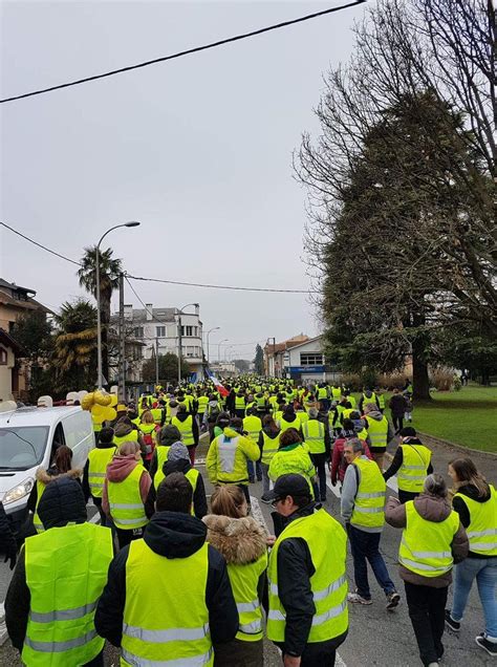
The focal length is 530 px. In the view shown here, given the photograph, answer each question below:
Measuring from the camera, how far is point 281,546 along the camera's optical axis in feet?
10.0

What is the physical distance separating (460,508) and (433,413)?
22.1 meters

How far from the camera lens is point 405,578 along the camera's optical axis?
4207 millimetres

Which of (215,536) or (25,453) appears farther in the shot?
(25,453)

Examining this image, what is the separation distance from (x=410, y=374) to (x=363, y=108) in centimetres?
4719

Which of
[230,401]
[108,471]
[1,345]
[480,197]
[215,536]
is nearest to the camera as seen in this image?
[215,536]

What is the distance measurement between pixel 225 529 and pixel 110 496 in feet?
9.28

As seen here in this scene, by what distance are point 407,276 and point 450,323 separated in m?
2.12

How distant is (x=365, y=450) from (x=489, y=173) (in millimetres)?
11318

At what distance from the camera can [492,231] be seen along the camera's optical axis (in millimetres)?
11492

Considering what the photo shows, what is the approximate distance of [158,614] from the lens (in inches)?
101

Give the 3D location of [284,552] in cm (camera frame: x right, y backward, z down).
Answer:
(21, -301, 125)

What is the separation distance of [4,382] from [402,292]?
2547 cm

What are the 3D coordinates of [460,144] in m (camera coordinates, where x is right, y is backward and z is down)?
(4.92, -12.20, -4.39)

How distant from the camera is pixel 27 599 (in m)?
2.85

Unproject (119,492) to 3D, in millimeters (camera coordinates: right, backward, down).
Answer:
(-1334, -5422, 1636)

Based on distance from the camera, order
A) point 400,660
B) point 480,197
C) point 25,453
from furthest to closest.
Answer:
point 480,197
point 25,453
point 400,660

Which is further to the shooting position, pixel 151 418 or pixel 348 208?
pixel 348 208

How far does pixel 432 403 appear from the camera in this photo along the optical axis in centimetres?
3119

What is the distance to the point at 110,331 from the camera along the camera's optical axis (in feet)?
126

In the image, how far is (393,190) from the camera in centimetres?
1314

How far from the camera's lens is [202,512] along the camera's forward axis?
516 centimetres

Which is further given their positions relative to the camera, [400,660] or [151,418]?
[151,418]
